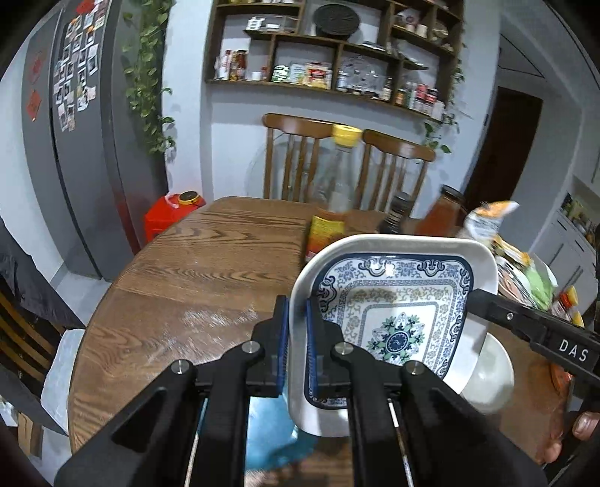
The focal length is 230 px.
Is the round wooden table seen at (x=195, y=269) at less than 460 millimetres from the camera? Yes or no? Yes.
How far is the spot at pixel (x=185, y=177) from me, looking through this camera? Tell me briefly. Estimated at 1174 millimetres.
The spot at pixel (x=230, y=150) closer than the spot at pixel (x=371, y=67)? Yes or no? No.
Is the spot at pixel (x=147, y=256) out past 200 millimetres from the camera? Yes or no? Yes.
Between the spot at pixel (x=430, y=266) and the spot at pixel (x=153, y=185), which is further from where the shot was taken? Tell me briefly. That would be the spot at pixel (x=153, y=185).
